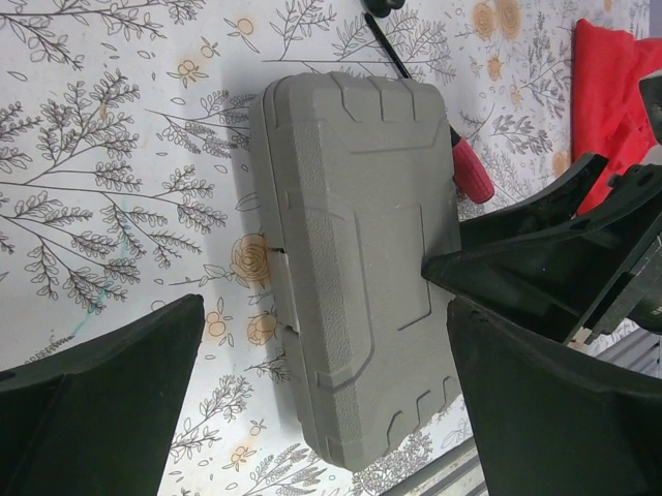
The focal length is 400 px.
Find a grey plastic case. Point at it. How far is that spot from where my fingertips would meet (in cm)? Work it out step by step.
Where the fingertips would meet: pixel (322, 303), depth ≈ 14.9 cm
Grey plastic case: pixel (353, 159), depth ≈ 19.6 cm
Ahead = object depth - fingertip depth = 19.6 - 14.9 = 4.7 cm
Right of the fingertips ≈ 1.4 cm
Down from the fingertips ≈ -6.4 cm
Straight-line distance = √(ahead² + right² + down²) = √(4.7² + 1.4² + (-6.4)²) = 8.1 cm
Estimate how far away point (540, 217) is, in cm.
25.5
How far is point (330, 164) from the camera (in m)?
0.188
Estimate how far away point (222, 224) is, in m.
0.207
